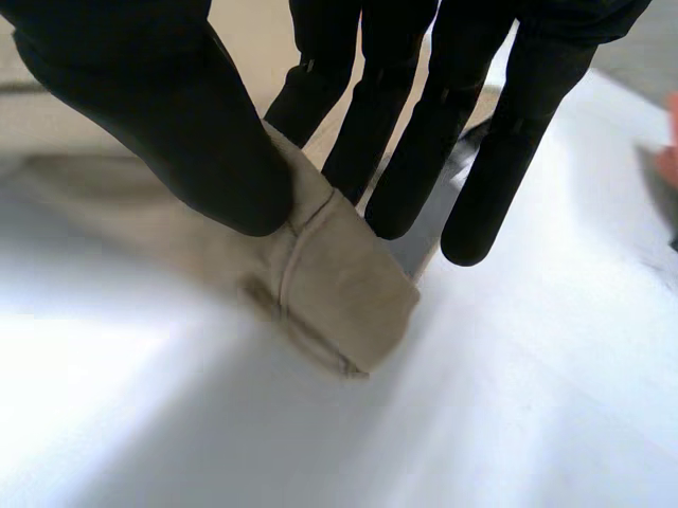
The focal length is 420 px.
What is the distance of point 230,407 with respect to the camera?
0.169 metres

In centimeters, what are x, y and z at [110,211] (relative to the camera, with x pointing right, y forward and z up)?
(-10.7, 19.9, 1.9)

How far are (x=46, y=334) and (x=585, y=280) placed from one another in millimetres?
310

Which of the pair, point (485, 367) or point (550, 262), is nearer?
point (485, 367)

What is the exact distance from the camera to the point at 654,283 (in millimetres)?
305

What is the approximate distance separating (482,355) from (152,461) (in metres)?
0.163

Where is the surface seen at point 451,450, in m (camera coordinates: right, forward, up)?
(0.052, 0.185, -0.089)

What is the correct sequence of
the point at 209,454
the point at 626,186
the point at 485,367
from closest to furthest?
the point at 209,454 → the point at 485,367 → the point at 626,186

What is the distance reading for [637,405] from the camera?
0.232 metres

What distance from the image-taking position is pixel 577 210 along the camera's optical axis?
33.3 cm

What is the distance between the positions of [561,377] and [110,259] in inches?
9.48

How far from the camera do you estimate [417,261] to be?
9.74 inches

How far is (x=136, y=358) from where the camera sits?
6.73 inches

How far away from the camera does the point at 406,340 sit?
8.42 inches

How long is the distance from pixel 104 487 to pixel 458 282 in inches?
7.75

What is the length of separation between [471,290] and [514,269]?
42mm

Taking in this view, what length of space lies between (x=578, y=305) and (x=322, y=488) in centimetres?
20.1

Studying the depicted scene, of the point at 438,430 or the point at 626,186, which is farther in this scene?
the point at 626,186

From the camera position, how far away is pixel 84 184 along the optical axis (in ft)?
0.652

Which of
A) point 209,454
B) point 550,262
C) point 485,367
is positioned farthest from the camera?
point 550,262

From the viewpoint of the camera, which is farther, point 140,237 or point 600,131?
point 600,131

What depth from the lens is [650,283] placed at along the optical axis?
0.304 metres

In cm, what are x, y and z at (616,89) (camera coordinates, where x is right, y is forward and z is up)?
(37.7, 55.5, 21.7)
